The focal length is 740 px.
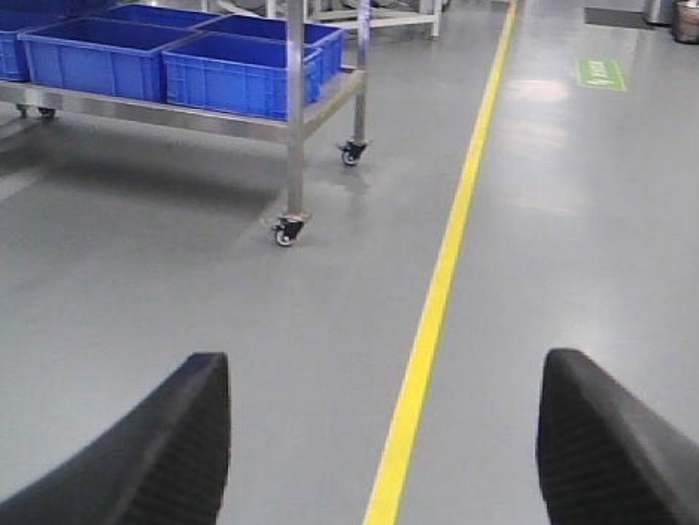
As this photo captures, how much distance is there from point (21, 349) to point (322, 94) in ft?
3.997

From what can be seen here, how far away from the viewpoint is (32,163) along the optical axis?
111.69 inches

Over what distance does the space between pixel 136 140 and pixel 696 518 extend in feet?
10.500

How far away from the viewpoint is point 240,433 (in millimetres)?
1629

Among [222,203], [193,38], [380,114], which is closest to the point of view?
[193,38]

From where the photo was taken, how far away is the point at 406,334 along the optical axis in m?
1.973

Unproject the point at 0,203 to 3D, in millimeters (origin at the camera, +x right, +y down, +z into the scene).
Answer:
(-1162, -200, 2532)

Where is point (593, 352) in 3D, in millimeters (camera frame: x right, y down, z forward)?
(649, 240, 1948)

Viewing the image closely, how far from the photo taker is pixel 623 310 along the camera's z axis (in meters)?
2.130

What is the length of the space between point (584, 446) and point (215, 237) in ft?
7.674

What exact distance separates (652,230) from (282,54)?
144.6cm

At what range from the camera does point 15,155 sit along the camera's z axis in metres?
2.879

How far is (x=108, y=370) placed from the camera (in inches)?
70.71

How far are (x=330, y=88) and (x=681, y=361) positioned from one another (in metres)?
1.419

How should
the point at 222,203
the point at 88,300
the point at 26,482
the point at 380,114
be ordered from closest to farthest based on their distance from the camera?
the point at 26,482 < the point at 88,300 < the point at 222,203 < the point at 380,114

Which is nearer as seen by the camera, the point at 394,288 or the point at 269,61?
the point at 394,288

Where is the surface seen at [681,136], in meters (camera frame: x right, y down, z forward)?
(1.625, -0.616, 3.517)

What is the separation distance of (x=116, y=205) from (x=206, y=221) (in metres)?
0.332

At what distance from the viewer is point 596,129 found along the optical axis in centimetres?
355.3

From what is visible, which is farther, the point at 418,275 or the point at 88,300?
the point at 418,275

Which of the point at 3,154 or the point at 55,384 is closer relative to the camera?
the point at 55,384

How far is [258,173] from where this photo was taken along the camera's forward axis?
2870mm

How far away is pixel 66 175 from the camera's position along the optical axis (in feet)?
9.068
